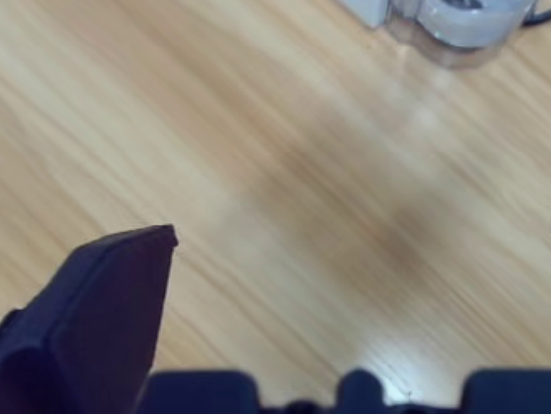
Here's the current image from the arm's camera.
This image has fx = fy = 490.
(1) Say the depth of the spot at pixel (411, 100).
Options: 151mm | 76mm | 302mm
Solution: 302mm
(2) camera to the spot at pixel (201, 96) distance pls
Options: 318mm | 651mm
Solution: 318mm
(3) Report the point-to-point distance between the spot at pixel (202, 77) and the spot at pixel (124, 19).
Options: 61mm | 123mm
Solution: 61mm
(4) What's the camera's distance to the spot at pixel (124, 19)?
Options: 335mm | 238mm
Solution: 335mm
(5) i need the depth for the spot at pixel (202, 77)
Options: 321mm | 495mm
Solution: 321mm
